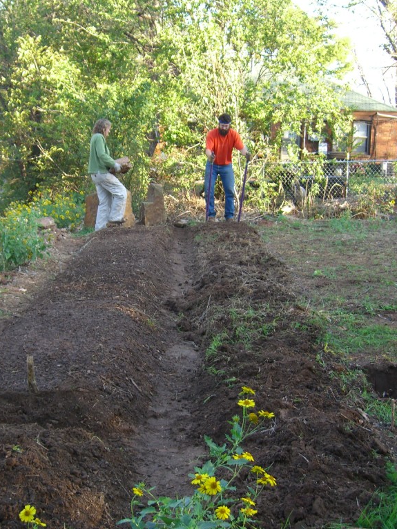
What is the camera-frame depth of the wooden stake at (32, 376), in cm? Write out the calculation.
Opposite edges: (28, 354), (33, 392)
Physical span across the view ≈ 23.0 cm
Span in pixels = √((33 - 28)² + (392 - 354)²) = 38 px
Focal length ≈ 670 px
Depth = focal length × physical span / span in pixels = 670 × 23.0 / 38 = 405.5 cm
